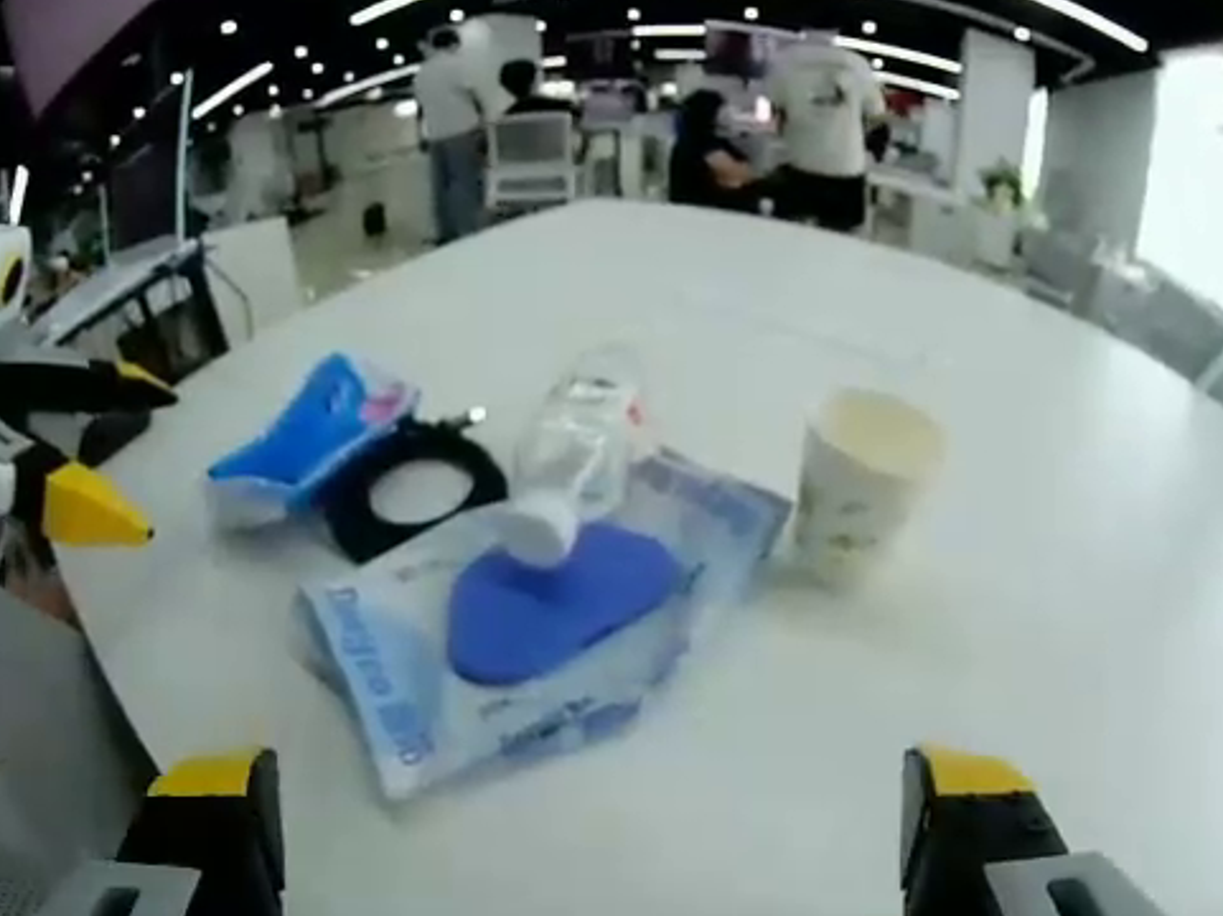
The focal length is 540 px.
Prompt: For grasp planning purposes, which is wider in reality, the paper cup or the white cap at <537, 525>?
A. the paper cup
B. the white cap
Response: A

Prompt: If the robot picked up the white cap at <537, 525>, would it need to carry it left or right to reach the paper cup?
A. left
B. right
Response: B

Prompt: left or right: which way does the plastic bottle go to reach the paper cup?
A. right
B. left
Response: A

